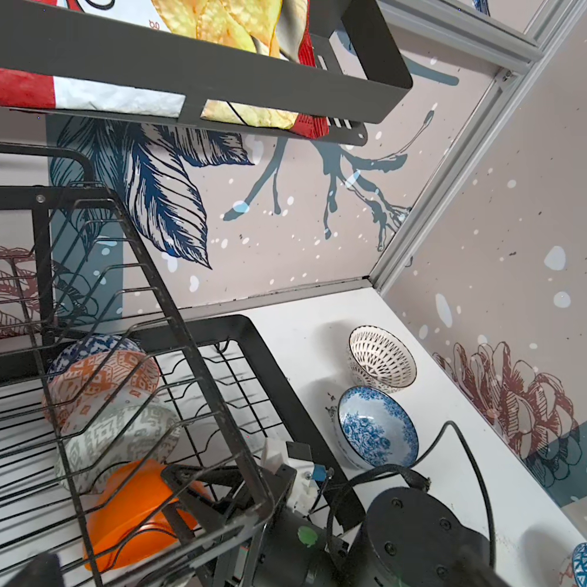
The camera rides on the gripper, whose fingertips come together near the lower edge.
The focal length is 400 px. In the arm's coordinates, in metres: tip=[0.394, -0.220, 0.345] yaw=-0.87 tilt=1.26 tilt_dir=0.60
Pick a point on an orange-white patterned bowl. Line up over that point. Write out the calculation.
Orange-white patterned bowl: at (105, 377)
Going straight down, the gripper lands: below the picture
Error right in the picture ≈ -0.070 m
Error up in the picture ≈ 0.211 m
Picture right, in the arm's axes = (cos(yaw), sin(yaw)) = (cos(-0.87), sin(-0.87)) = (0.645, -0.764)
Picture up, in the arm's axes = (-sin(yaw), cos(yaw)) = (0.764, 0.645)
Move = error right · picture right + error up · picture up = -0.070 · (0.645, -0.764) + 0.211 · (0.764, 0.645) = (0.116, 0.190) m
New position = tip + move = (0.394, -0.220) + (0.116, 0.190) = (0.510, -0.030) m
Distance to move = √(0.116² + 0.190²) = 0.223 m
Lined up before the move (within 0.02 m)? 0.223 ≥ 0.02, so no
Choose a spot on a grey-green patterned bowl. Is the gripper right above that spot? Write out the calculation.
Grey-green patterned bowl: at (118, 438)
Going straight down, the gripper lands: below the picture
Error right in the picture ≈ -0.047 m
Error up in the picture ≈ 0.164 m
Picture right, in the arm's axes = (cos(yaw), sin(yaw)) = (cos(-0.87), sin(-0.87)) = (0.645, -0.764)
Picture up, in the arm's axes = (-sin(yaw), cos(yaw)) = (0.764, 0.645)
Move = error right · picture right + error up · picture up = -0.047 · (0.645, -0.764) + 0.164 · (0.764, 0.645) = (0.095, 0.142) m
New position = tip + move = (0.394, -0.220) + (0.095, 0.142) = (0.489, -0.078) m
Distance to move = √(0.095² + 0.142²) = 0.171 m
Lined up (within 0.02 m)? 0.171 ≥ 0.02, so no
